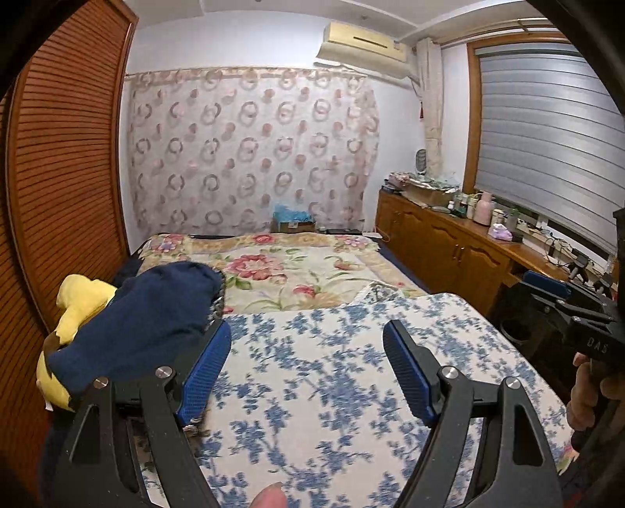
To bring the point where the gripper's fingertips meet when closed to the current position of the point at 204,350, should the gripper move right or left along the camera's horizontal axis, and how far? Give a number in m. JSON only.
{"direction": "left", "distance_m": 0.043}

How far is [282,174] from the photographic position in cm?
198.8

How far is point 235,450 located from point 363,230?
2.343 metres

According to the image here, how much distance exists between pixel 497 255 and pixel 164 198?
2496 millimetres

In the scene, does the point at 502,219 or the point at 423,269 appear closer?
the point at 502,219

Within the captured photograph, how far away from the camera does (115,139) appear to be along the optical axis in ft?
2.578

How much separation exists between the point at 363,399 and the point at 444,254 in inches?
60.49

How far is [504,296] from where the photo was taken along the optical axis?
1.090 metres

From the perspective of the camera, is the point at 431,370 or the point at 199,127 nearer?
the point at 431,370

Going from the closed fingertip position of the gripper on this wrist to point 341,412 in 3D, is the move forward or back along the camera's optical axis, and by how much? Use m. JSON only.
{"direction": "forward", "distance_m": 0.128}

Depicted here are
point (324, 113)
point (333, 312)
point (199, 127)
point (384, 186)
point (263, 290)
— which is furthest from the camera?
point (384, 186)

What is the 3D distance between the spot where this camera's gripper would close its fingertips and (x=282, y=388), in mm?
207

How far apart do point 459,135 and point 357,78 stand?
105.5 centimetres

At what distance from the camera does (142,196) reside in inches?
67.67

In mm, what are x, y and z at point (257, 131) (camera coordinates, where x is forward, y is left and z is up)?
(1776, 409, 1090)

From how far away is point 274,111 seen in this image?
1.728 metres

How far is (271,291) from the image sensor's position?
0.956 metres

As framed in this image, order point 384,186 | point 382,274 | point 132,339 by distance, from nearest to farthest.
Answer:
point 132,339, point 382,274, point 384,186

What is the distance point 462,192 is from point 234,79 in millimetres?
2137

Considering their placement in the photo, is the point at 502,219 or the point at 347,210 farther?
the point at 347,210

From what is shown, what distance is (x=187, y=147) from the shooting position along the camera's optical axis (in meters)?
1.669

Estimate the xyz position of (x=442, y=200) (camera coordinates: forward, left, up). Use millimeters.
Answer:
(1627, -1056, 487)

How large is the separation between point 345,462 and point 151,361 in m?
0.241

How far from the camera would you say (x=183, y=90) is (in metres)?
1.433

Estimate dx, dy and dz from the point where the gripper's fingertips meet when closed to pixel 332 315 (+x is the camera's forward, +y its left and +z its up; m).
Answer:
(0.306, -0.047, -0.062)

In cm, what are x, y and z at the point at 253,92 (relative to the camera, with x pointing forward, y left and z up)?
(160.8, 44.4, 141.9)

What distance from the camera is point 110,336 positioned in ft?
0.683
